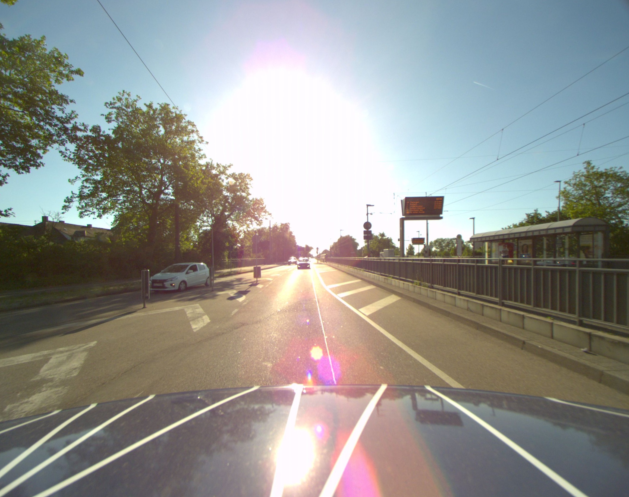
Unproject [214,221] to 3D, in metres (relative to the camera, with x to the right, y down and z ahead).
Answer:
(-14.24, -3.75, 34.49)

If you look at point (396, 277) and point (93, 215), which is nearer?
point (396, 277)

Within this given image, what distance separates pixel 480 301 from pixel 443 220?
19.7 feet

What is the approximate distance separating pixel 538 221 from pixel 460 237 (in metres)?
18.7

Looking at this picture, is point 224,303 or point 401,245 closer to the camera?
point 224,303

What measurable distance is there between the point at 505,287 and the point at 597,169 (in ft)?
116

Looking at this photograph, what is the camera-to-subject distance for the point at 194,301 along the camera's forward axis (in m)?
9.71

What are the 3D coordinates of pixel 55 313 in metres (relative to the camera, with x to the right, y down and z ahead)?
(-9.07, 2.27, 8.05)

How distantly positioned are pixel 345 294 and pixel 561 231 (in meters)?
13.2

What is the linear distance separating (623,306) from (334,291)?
9204 millimetres

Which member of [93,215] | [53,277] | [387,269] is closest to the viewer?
[387,269]

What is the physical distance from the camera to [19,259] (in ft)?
42.7

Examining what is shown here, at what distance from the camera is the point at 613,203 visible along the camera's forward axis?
2745cm

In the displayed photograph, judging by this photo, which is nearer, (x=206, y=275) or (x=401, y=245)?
(x=401, y=245)

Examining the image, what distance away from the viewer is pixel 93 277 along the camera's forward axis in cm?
1598

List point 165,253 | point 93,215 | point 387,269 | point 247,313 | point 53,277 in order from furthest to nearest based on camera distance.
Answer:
point 165,253
point 93,215
point 53,277
point 387,269
point 247,313

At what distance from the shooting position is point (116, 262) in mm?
17802

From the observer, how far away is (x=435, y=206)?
10.9m

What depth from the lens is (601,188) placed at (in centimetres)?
2662

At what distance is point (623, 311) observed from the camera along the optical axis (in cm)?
316

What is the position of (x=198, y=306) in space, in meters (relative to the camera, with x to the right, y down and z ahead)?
(-4.18, 2.10, 8.58)

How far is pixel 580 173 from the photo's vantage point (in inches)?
1137

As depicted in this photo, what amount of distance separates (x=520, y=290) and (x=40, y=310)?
14.7m
